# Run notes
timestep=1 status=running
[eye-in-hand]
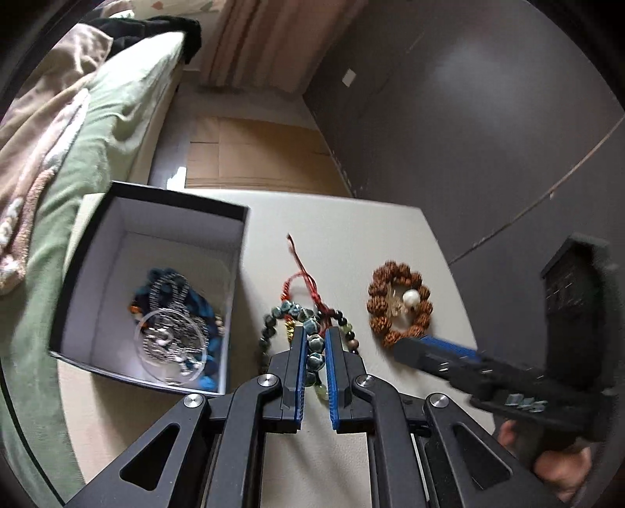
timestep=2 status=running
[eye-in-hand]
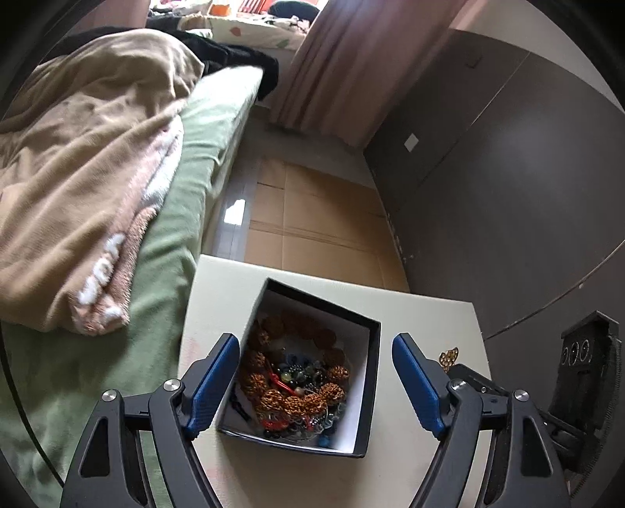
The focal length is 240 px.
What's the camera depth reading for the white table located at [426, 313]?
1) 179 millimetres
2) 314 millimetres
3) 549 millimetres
2) 314 millimetres
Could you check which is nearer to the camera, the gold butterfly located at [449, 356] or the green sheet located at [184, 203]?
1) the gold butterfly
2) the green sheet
1) the gold butterfly
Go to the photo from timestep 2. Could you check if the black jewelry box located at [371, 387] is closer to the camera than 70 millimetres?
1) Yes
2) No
2) No
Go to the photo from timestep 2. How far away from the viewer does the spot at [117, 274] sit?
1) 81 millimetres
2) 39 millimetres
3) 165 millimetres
3) 165 millimetres
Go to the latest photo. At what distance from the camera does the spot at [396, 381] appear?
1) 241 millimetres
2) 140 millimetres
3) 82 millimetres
1) 241 millimetres
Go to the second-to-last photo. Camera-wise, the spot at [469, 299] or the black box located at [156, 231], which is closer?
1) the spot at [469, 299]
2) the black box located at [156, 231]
2) the black box located at [156, 231]
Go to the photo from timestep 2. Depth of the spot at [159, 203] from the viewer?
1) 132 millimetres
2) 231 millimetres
2) 231 millimetres
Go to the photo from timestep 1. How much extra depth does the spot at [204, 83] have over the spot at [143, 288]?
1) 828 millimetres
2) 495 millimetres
1) 828 millimetres
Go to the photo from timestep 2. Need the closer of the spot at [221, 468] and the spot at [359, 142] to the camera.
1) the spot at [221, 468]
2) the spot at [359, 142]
1) the spot at [221, 468]
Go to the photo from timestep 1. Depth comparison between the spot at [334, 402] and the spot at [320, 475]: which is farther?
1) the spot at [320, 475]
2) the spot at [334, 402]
1) the spot at [320, 475]
